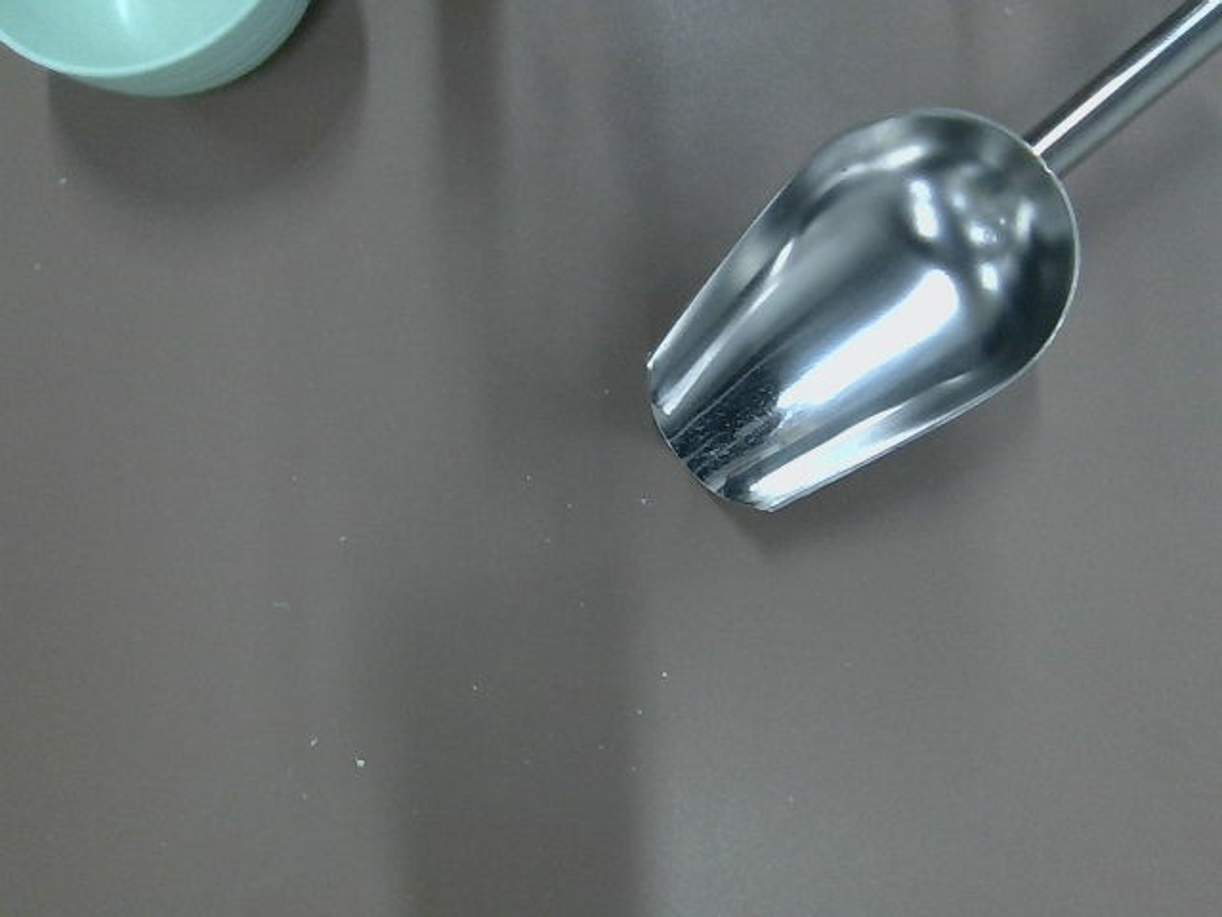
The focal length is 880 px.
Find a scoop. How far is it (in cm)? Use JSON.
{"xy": [902, 281], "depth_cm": 30.1}
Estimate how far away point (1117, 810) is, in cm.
30.4
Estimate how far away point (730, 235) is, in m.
0.333
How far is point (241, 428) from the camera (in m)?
0.344
